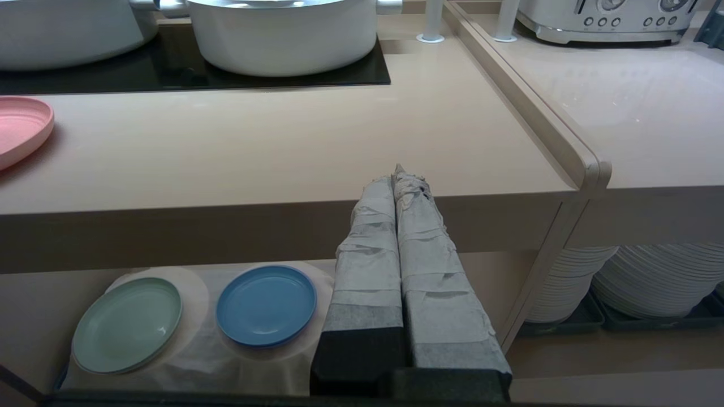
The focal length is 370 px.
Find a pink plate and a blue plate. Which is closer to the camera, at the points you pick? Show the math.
Pink plate: pixel (26, 113), depth ≈ 46.7 cm
Blue plate: pixel (267, 300), depth ≈ 74.1 cm
Depths: 46.7 < 74.1
Closer to the camera: pink plate
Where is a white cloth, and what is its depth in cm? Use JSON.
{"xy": [205, 363], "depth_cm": 66.1}
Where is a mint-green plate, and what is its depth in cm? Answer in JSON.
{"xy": [129, 321], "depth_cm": 71.0}
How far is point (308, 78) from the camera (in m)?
0.58
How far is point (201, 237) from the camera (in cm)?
37.6
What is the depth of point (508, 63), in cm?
55.6
